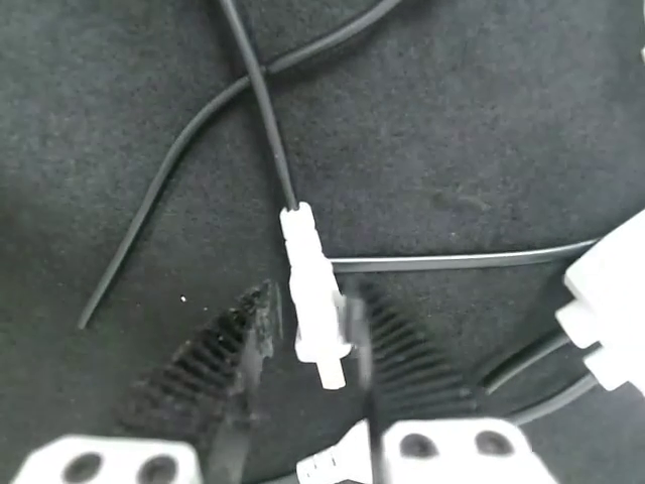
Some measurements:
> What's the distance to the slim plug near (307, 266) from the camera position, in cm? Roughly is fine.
12 centimetres
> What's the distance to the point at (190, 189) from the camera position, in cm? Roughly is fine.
12 centimetres
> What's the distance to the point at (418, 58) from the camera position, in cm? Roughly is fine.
11 centimetres
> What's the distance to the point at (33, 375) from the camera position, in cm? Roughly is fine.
15 centimetres
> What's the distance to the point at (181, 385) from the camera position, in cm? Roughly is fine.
9 centimetres
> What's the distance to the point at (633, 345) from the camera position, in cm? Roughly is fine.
12 centimetres
